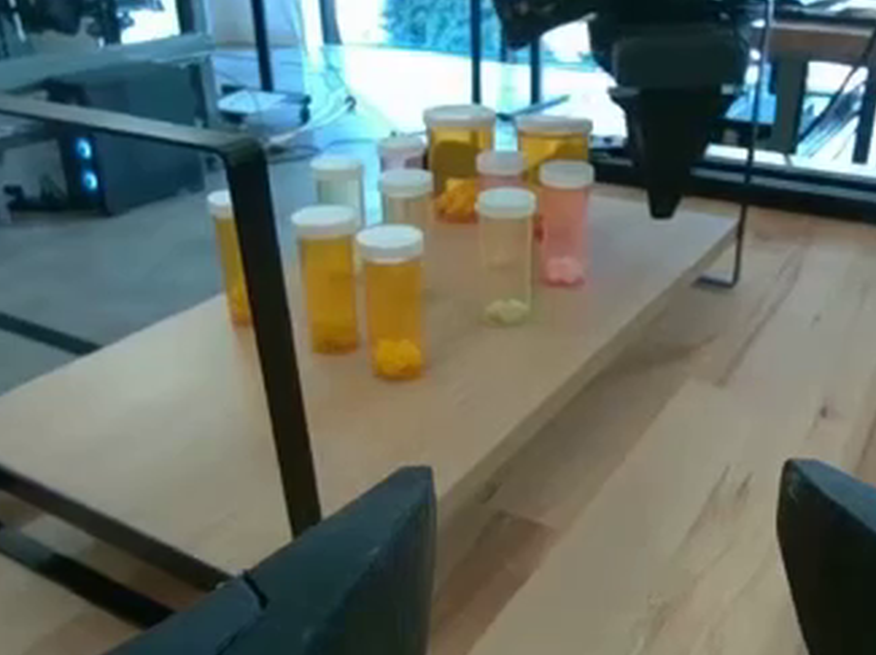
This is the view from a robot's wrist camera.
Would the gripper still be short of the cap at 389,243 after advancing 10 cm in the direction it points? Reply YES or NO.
YES

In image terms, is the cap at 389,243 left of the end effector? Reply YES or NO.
YES

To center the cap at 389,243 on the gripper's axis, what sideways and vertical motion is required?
6.8 cm left / 2.8 cm down

